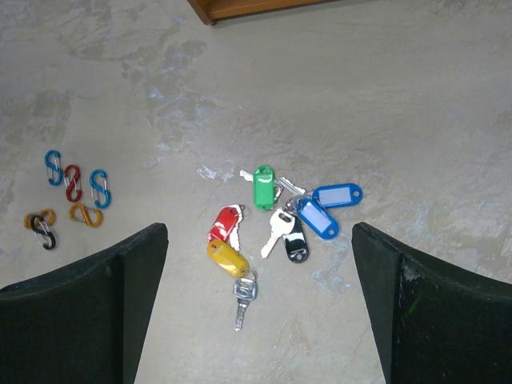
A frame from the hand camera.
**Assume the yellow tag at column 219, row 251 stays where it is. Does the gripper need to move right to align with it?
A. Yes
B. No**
B

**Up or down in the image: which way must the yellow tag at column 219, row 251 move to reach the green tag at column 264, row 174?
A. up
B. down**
A

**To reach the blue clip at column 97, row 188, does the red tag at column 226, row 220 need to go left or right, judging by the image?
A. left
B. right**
A

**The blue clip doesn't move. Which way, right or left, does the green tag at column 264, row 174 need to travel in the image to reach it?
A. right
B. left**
B

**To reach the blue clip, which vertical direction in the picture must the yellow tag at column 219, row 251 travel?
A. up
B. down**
A

